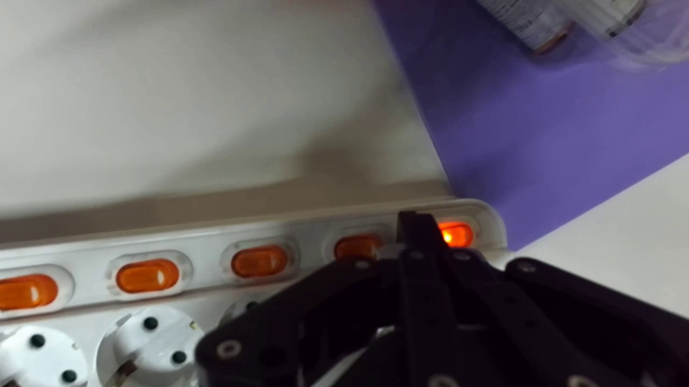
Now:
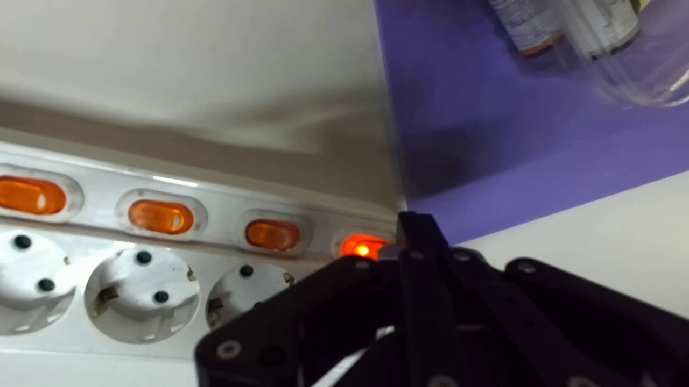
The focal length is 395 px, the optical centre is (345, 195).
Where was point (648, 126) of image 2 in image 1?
[686, 79]
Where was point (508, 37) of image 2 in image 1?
[520, 41]
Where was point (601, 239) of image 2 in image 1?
[679, 203]
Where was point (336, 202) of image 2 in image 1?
hidden
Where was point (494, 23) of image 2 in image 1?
[502, 33]
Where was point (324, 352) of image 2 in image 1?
on the gripper
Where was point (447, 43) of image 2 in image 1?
[465, 64]
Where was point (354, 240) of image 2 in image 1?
hidden
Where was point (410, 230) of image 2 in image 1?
on the gripper
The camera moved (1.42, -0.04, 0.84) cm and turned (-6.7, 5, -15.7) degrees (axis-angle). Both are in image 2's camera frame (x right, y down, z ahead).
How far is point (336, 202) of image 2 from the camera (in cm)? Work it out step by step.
Match in image 1: hidden, so can't triangulate
Depth: about 16.4 cm
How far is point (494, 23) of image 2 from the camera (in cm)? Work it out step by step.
Match in image 1: (502, 33)
Lens distortion: small
With the camera's turn undone = (502, 33) rotated by (6.7, -5, 15.7) degrees = (515, 29)
Parallax in x = 515 - 494 = 21 px
Pixels from centre = 515 - 345 = 170 px
Depth = (focal length * move right - pixels from centre * move ahead) / parallax = (395 * 1.42 - 170 * 0.84) / 21 = (560.9 - 142.8) / 21 = 418.1 / 21 = 19.9 cm
